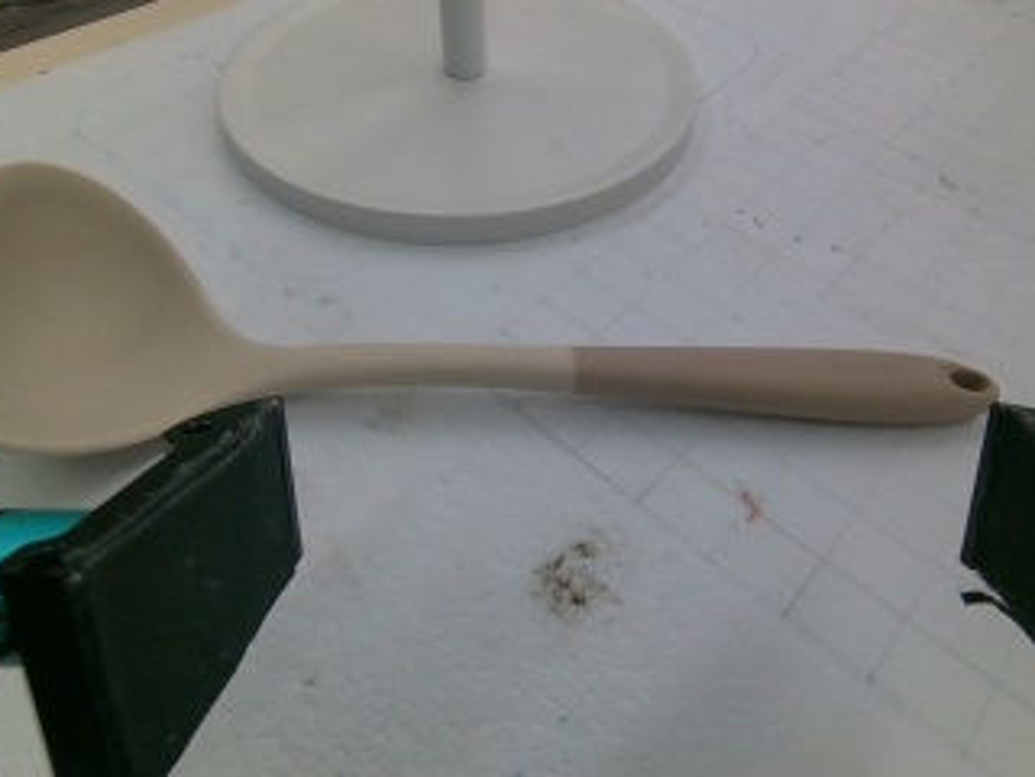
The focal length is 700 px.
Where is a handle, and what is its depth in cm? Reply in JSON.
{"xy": [852, 386], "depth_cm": 21.0}
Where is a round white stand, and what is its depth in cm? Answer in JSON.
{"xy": [506, 153], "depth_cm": 28.1}
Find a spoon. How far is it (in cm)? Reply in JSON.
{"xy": [56, 348], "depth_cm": 20.3}
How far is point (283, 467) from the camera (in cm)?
8.9
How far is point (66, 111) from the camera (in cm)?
30.7
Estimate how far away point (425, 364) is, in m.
0.210
